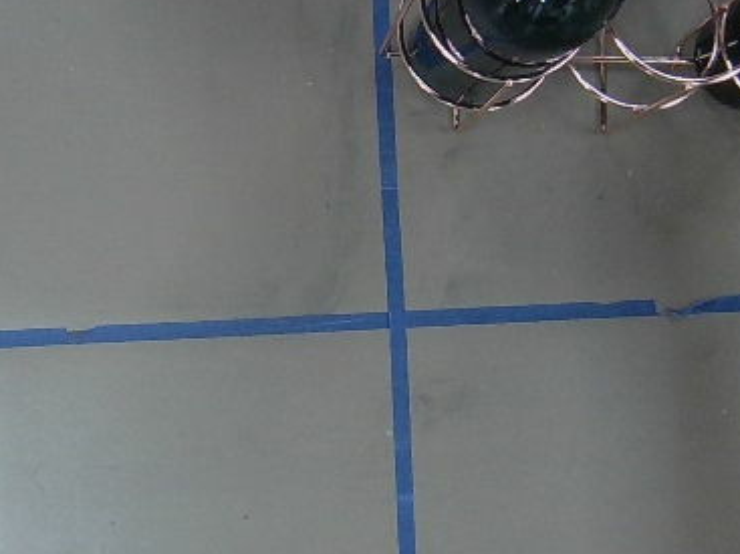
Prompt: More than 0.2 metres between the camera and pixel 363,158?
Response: yes

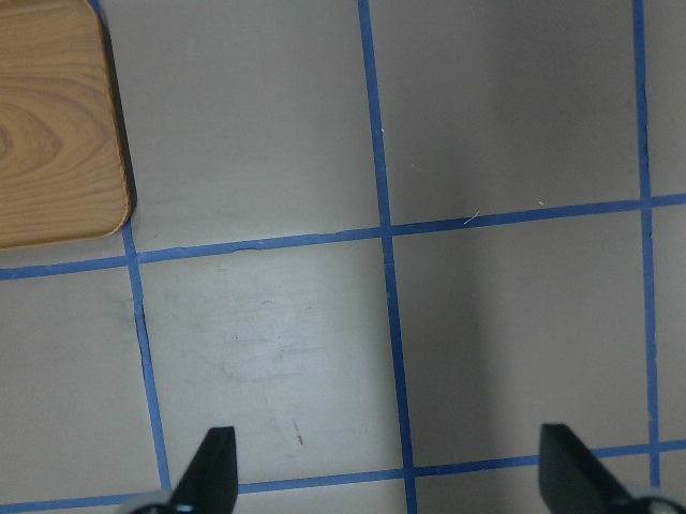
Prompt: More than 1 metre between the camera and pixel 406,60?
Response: no

